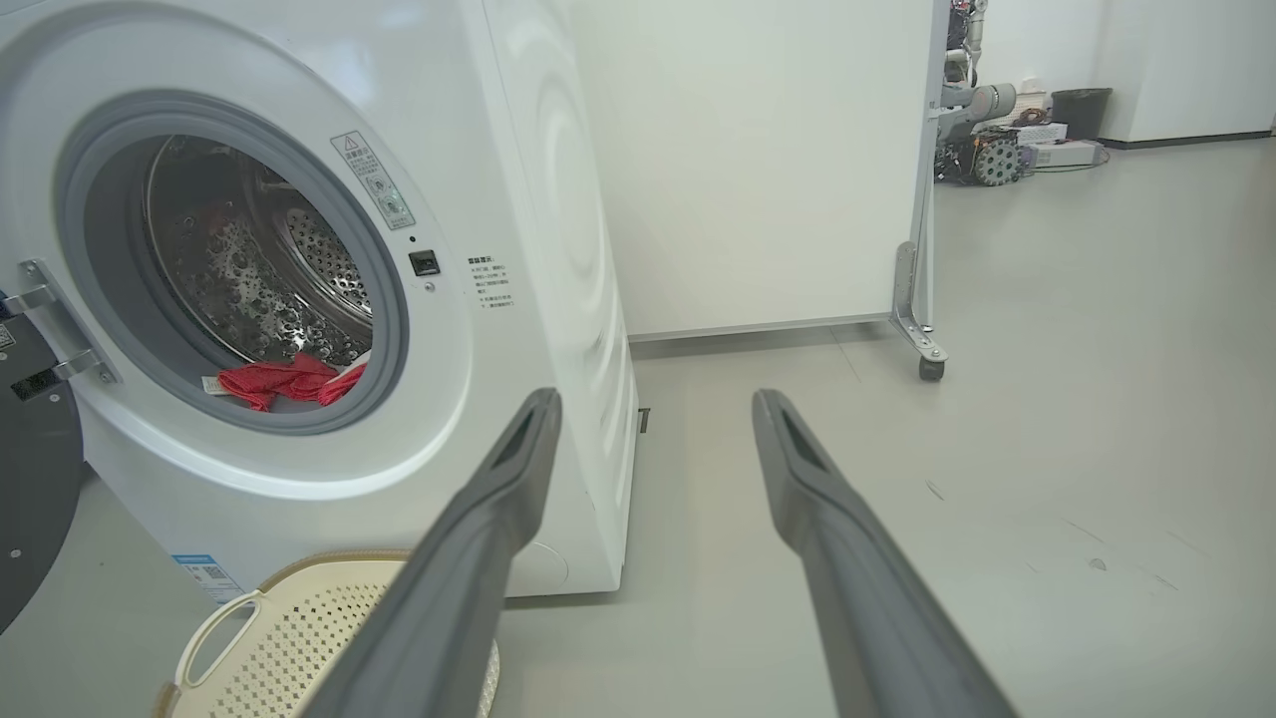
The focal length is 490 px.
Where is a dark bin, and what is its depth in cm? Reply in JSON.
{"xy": [1083, 109], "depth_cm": 204.3}
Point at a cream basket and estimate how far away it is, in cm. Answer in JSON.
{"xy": [288, 637], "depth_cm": 55.7}
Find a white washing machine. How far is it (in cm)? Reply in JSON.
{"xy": [539, 199], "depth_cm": 44.0}
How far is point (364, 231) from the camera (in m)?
0.403
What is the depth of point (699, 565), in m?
0.657
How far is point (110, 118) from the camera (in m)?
0.348
